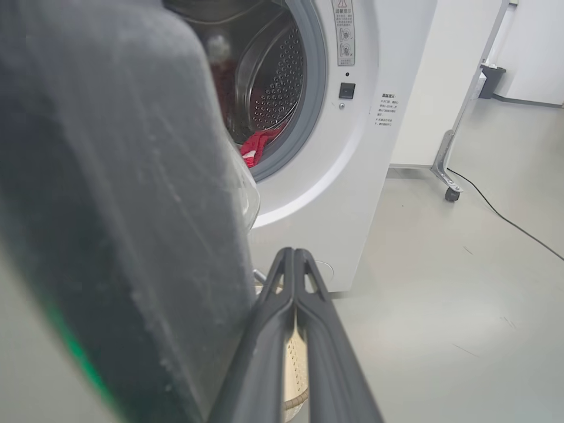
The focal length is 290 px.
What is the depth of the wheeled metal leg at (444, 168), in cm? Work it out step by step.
Actual span ~ 23.6 cm
Edges: (441, 143), (449, 201)
Span in pixels = sqrt((449 - 441)**2 + (201 - 143)**2) = 59 px
Depth = focal length * actual span / span in pixels = 290 * 23.6 / 59 = 116.0 cm
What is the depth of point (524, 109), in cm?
267.1
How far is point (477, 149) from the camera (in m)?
1.594
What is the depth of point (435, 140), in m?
1.104
